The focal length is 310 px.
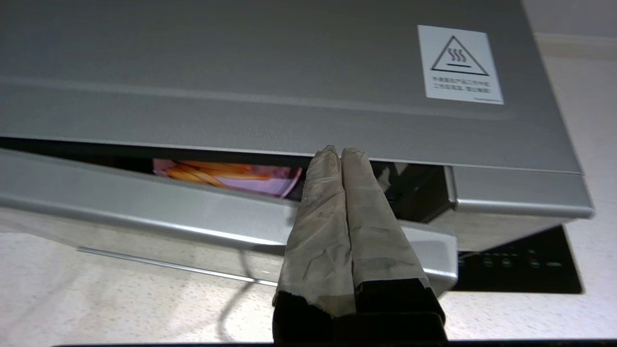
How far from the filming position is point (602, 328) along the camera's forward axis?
45.6 cm

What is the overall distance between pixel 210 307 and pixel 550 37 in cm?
77.1

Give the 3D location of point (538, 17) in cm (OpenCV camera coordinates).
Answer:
(43.3, -30.0, 58.6)

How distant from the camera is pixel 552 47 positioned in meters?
0.608

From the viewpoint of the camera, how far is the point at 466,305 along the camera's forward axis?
45.0 centimetres

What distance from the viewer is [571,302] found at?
0.466m

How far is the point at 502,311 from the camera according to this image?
45.7 centimetres

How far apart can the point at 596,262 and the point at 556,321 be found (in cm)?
11.8

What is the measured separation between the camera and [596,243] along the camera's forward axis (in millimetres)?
486

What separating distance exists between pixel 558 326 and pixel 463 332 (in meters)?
0.147

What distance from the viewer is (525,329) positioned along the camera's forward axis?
0.449 m

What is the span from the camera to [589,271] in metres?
0.477

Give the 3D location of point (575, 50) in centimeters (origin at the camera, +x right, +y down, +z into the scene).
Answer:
(52.1, -24.6, 60.8)

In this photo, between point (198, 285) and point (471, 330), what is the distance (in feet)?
1.259

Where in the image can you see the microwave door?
(203, 217)
